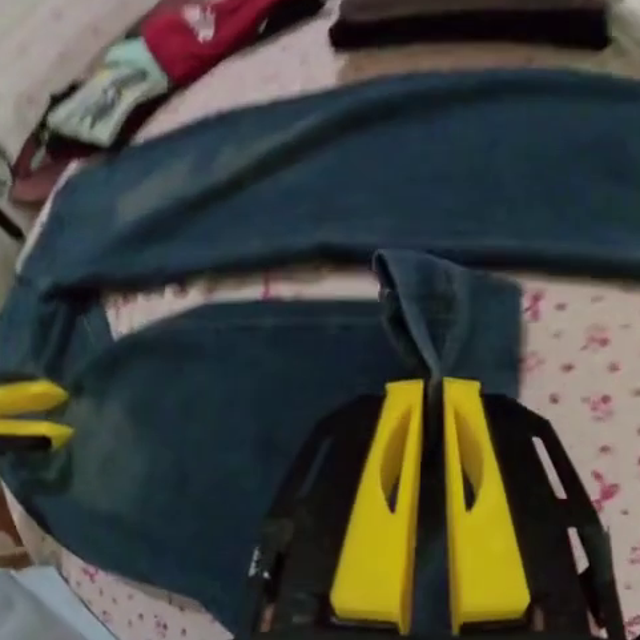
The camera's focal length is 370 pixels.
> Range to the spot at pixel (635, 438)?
147 mm
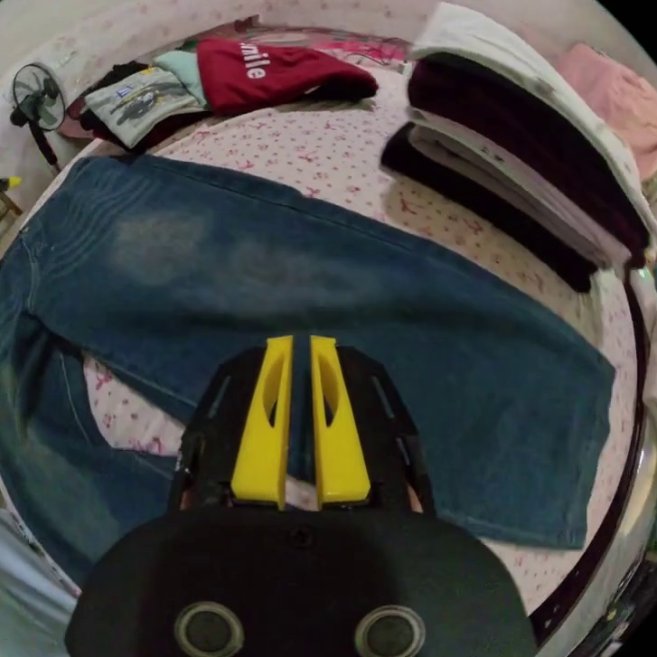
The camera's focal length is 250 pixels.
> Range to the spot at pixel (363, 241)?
240 mm
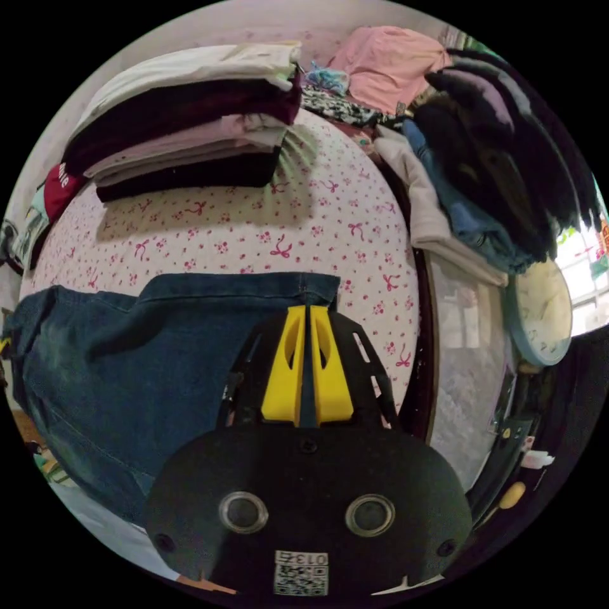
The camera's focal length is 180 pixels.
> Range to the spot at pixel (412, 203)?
201 mm
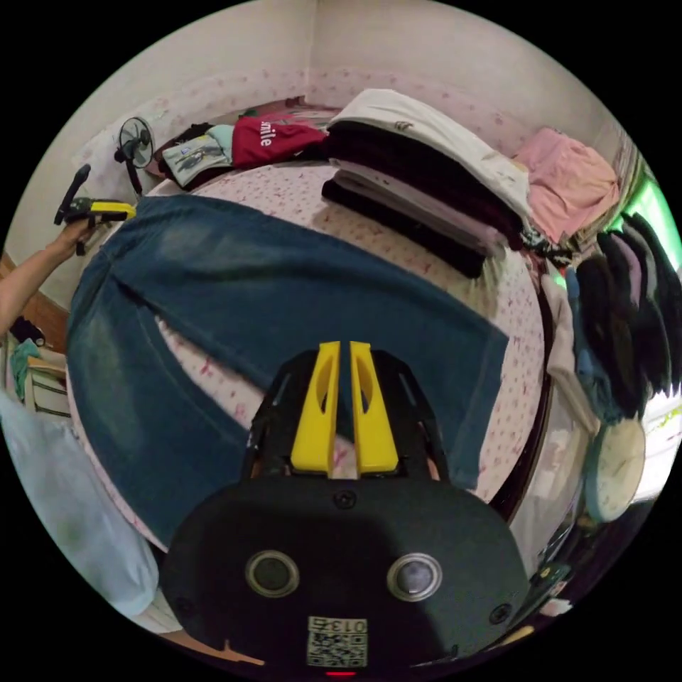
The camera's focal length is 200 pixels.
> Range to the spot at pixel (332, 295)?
259 mm
